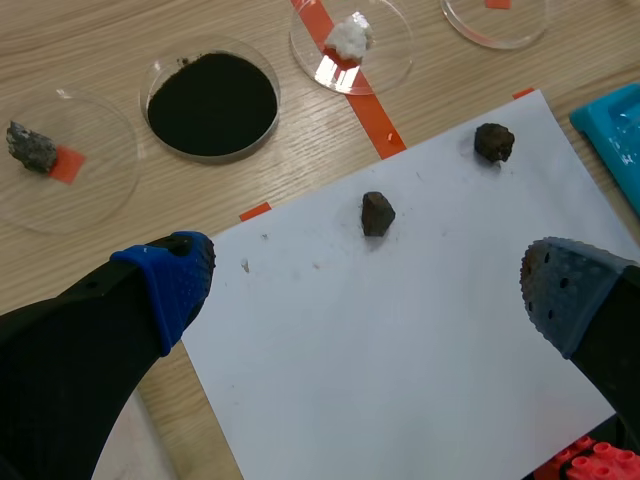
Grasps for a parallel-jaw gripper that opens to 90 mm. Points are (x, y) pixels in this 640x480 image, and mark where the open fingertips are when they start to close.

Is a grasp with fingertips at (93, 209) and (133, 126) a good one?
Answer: No

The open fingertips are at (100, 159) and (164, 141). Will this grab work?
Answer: No

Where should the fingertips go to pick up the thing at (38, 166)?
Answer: [[3, 147], [72, 161]]

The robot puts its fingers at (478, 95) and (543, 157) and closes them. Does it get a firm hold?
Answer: No

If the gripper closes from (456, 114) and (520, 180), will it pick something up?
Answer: Yes

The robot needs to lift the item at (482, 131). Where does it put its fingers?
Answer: [[479, 120], [498, 172]]

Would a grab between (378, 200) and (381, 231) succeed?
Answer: No

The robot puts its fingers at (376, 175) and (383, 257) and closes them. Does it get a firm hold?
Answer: Yes

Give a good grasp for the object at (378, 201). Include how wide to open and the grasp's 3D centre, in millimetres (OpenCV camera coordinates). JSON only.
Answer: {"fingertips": [[345, 215], [407, 216]], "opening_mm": 40, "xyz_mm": [33, -20, 250]}

